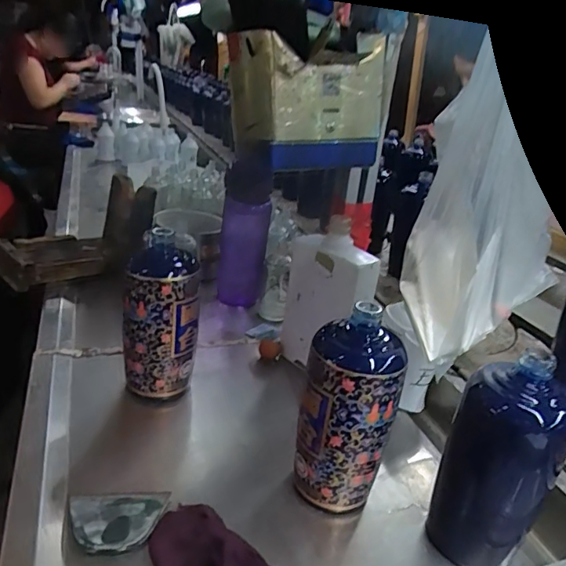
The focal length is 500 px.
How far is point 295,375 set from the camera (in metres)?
0.676

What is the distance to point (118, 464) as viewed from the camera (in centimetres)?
55.4

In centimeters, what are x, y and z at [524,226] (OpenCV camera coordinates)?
(22.4, -5.3, 46.2)

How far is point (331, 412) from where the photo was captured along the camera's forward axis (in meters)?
0.412

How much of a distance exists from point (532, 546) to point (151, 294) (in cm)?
42.6

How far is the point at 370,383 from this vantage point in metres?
0.395

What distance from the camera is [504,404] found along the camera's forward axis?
38.6 cm

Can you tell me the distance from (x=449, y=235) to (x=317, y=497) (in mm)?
259

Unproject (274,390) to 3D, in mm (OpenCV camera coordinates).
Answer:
(-11, 138, 644)

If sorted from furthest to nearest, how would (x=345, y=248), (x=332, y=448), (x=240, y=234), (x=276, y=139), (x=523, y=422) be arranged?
(x=240, y=234)
(x=345, y=248)
(x=276, y=139)
(x=332, y=448)
(x=523, y=422)

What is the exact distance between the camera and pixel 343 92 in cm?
55.3

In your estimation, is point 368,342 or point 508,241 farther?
point 508,241

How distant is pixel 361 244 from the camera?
26.11 inches

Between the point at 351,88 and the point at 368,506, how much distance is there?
43.6cm

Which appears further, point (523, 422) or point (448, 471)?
point (448, 471)

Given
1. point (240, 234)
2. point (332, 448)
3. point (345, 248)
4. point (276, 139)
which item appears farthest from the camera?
point (240, 234)

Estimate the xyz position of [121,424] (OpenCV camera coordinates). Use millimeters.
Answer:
(-182, 159, 562)

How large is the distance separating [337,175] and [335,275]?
123mm

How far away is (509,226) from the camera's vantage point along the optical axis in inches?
17.80

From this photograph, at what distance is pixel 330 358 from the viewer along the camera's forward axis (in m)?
0.425

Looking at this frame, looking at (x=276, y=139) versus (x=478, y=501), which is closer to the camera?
(x=478, y=501)

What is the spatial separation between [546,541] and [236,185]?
1.838 ft

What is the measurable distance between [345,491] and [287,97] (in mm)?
395
